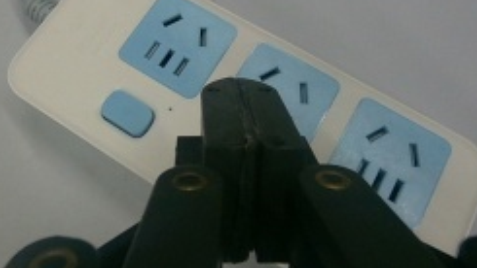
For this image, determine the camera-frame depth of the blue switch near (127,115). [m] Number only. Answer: 0.148
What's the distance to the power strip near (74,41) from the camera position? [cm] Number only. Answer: 16.0
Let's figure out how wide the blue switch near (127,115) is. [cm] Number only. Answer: 1.2
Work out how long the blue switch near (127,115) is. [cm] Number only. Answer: 1.8
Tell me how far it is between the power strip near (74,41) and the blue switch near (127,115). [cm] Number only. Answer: 3.7
